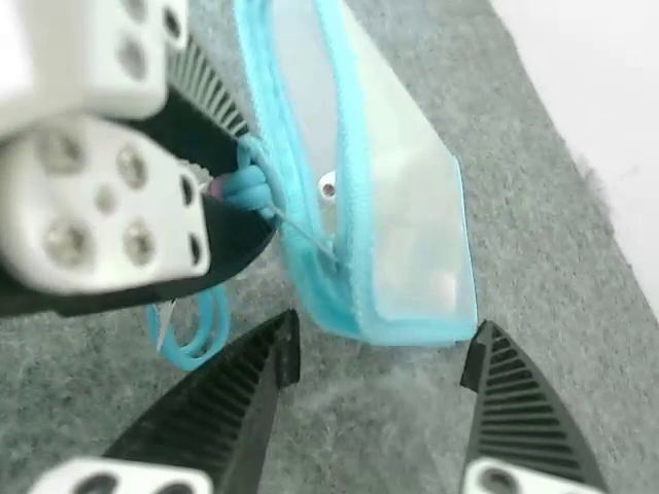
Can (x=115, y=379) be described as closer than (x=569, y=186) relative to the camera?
Yes

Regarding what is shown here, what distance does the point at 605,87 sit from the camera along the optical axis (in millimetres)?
345

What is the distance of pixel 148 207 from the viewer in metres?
0.073

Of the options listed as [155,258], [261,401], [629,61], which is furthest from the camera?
[629,61]

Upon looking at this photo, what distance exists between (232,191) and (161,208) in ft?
0.188

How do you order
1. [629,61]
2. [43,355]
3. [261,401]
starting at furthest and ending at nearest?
[629,61]
[43,355]
[261,401]

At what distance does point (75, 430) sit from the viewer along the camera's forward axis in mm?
194

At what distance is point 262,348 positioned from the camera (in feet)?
0.389

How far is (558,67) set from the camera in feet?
1.200

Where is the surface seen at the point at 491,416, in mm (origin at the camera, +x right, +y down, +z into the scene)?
(30, 33, 91)

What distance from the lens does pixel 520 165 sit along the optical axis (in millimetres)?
355

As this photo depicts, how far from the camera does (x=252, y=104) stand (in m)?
0.276

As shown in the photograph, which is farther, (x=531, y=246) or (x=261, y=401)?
(x=531, y=246)

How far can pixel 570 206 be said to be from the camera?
36.3 cm

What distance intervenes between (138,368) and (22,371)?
4.5 cm

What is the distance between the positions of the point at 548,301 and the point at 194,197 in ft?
0.965

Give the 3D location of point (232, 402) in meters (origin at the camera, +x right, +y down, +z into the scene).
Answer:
(-0.022, 0.032, 0.097)

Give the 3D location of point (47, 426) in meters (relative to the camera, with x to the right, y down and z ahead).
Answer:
(-0.119, 0.073, 0.190)

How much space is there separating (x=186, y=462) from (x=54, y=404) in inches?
5.89

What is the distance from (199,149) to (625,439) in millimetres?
336

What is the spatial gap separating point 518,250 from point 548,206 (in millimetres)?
54

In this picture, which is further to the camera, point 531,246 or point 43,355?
point 531,246

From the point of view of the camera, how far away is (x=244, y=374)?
0.108m
